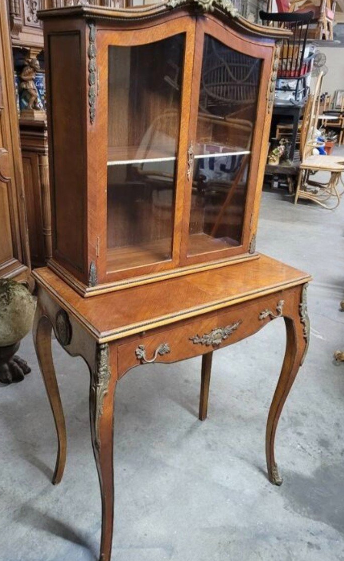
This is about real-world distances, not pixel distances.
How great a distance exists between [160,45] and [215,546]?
4.60 feet

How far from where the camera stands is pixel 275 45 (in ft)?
4.20

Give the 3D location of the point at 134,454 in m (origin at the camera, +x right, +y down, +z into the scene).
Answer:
(-0.14, 0.65, 1.72)

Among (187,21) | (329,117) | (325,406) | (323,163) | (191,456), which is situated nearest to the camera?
(187,21)

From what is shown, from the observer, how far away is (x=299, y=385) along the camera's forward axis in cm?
220

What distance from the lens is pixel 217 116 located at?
129 cm

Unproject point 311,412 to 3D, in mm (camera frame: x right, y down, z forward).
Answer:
(609, 576, 2012)

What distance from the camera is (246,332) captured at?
134 centimetres

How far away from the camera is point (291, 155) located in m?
5.61

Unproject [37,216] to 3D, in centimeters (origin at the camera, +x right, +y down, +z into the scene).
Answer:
(-83, -40, 286)

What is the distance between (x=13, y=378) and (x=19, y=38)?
1.82 m

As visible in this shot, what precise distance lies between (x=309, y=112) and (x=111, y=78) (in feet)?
16.1

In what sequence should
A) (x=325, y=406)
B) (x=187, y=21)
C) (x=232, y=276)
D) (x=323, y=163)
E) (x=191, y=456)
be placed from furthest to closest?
1. (x=323, y=163)
2. (x=325, y=406)
3. (x=191, y=456)
4. (x=232, y=276)
5. (x=187, y=21)

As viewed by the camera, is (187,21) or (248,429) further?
(248,429)

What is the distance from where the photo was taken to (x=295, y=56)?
5.42 meters

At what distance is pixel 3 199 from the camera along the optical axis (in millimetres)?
2358

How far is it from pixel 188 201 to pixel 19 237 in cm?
154

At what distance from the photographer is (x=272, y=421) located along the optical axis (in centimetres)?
159

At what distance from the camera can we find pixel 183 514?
4.90 feet

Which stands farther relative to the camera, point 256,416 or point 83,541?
point 256,416

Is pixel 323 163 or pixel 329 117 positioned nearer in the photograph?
pixel 323 163

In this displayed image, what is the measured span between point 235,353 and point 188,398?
0.49m

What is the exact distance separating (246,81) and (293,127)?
15.1ft
